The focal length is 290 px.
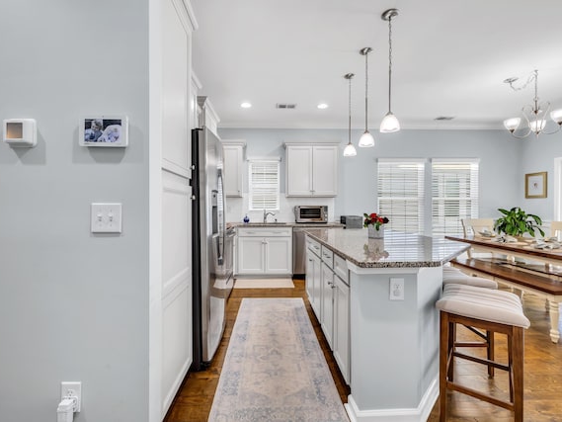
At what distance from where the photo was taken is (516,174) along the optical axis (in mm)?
6089

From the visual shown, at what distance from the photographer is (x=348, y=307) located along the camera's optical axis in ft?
6.02

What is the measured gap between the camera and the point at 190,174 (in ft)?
6.92

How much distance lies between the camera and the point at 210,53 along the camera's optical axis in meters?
3.10

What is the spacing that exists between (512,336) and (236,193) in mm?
4361

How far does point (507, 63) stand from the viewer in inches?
137

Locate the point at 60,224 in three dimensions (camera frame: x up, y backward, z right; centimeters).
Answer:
(-6, -127, -98)

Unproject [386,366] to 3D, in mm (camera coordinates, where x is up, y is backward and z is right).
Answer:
(-861, -1659, 584)

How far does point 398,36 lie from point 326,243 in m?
2.13

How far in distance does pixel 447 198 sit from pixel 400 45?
3.96m

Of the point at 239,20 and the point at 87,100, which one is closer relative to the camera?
the point at 87,100

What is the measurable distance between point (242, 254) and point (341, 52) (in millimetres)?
3358

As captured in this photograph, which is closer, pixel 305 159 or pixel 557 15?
pixel 557 15

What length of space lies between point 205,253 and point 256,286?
260 centimetres

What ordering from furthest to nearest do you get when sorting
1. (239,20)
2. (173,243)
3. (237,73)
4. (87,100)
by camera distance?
1. (237,73)
2. (239,20)
3. (173,243)
4. (87,100)

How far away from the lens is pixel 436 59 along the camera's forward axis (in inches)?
132

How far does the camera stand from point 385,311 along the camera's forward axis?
5.45 ft

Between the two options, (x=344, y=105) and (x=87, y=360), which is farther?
(x=344, y=105)

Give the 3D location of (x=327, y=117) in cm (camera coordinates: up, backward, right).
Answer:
(169, -535, 83)

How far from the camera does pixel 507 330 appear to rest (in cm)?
158

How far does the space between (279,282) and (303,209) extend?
144 centimetres

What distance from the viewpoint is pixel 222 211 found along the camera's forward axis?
8.88 ft

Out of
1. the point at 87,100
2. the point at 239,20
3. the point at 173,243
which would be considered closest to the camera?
the point at 87,100
